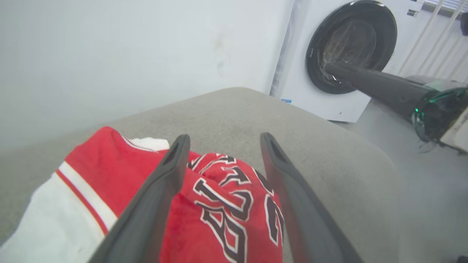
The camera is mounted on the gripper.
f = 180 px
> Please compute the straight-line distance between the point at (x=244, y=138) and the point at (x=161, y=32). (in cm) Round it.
around 43 centimeters
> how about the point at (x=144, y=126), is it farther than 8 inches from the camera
yes
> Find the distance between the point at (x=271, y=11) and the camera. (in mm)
around 805 millimeters
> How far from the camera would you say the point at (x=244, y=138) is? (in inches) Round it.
around 12 inches
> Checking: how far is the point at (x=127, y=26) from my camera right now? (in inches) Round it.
around 18 inches
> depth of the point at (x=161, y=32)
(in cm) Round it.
around 53 centimeters
